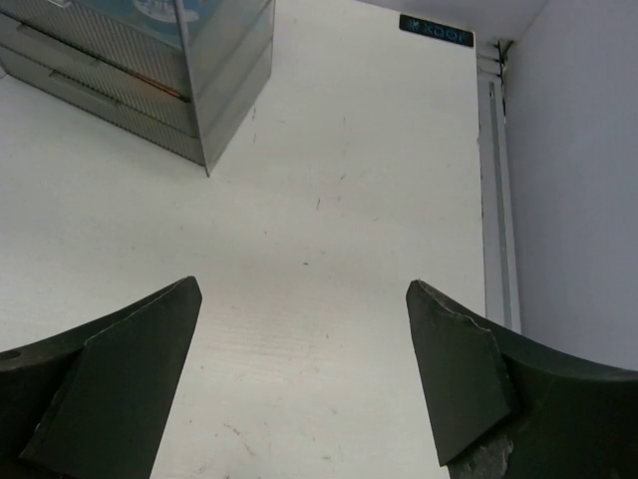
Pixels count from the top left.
1. How much more must the gripper move forward for its fingers to be level with the drawer seen at x=25, y=40? Tell me briefly.
26.9 cm along the approach axis.
2. Figure out whether the drawer seen at x=25, y=40 lies left or right of the hand. Tell me briefly.
My answer: left.
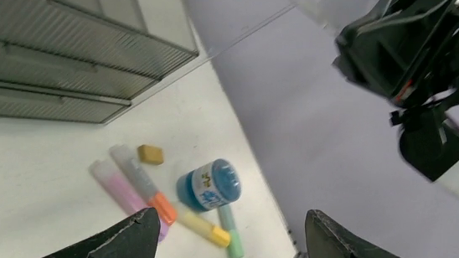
3. How much more must the gripper move forward for its fingers to be level with the purple highlighter seen at x=106, y=173? Tell me briefly.
15.7 cm along the approach axis.
4. Figure out whether the purple highlighter seen at x=106, y=173 lies left or right of the hand. Tell me briefly.
My answer: left.
